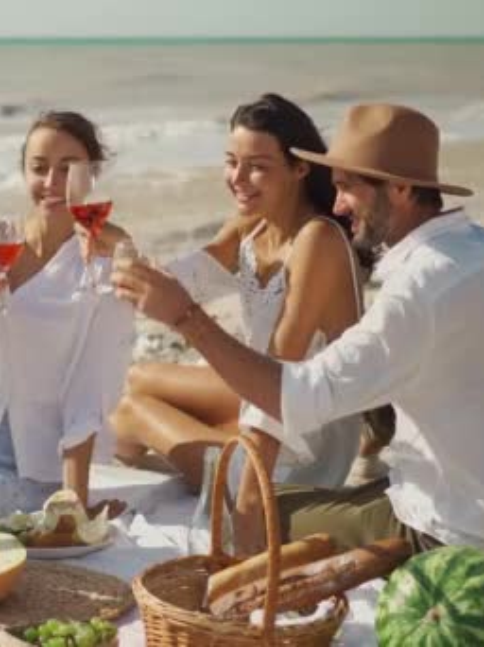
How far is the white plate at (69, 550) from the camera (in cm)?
519.5
